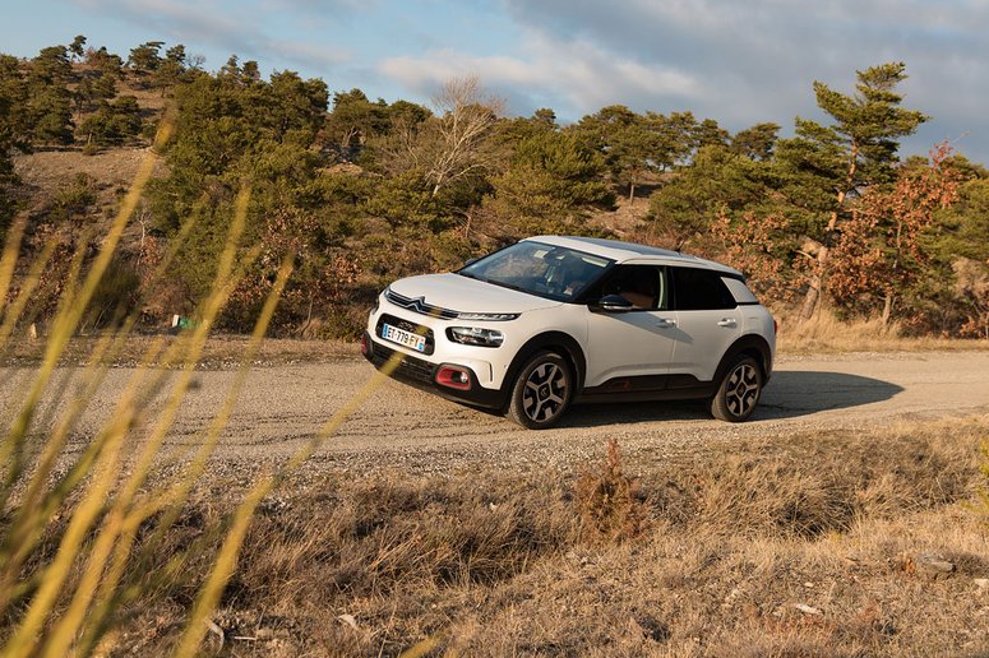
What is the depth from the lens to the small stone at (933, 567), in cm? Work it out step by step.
Edge pixels: (915, 560), (954, 573)
Real size across the line of sight ≈ 27.4 cm
Size in the image = sqrt((954 - 915)^2 + (573 - 560)^2) = 41 px
Focal length ≈ 920 px
Depth = focal length * real size / size in the image = 920 * 27.4 / 41 = 614.8 cm
